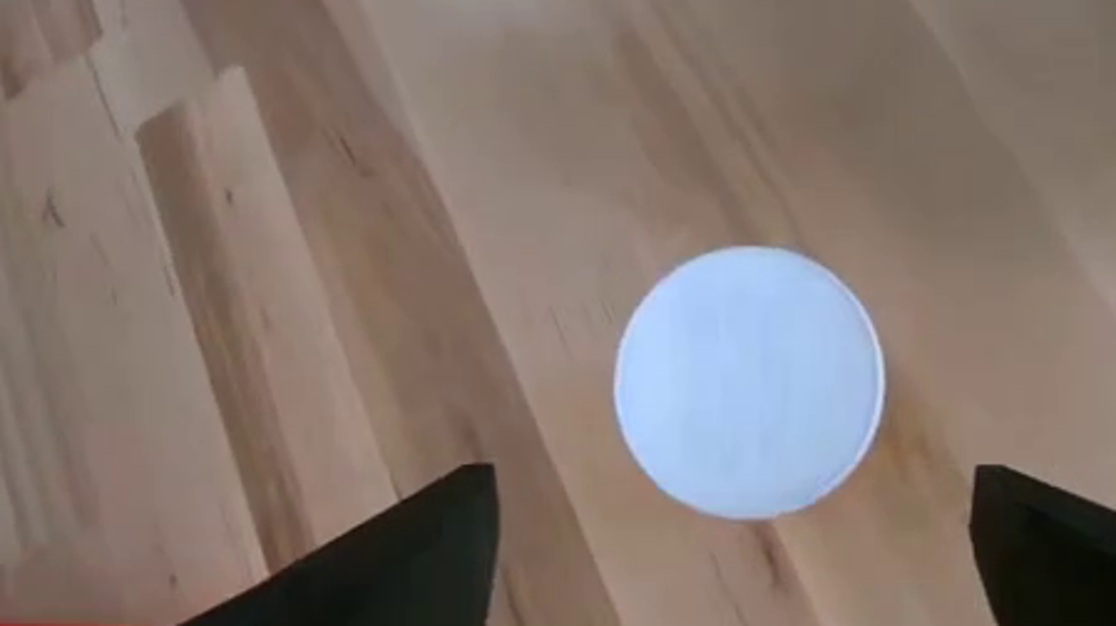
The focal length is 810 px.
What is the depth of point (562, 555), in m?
0.20
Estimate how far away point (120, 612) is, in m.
0.23
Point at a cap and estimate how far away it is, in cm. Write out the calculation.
Position in the image: (749, 381)
Edges: (615, 382), (886, 382)
Size in pixels = 886 − 615 = 271 px
True size ≈ 4.4 cm
Distance = focal length × true size / size in pixels = 810 × 4.4 / 271 = 13.2 cm
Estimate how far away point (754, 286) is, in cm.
13.3
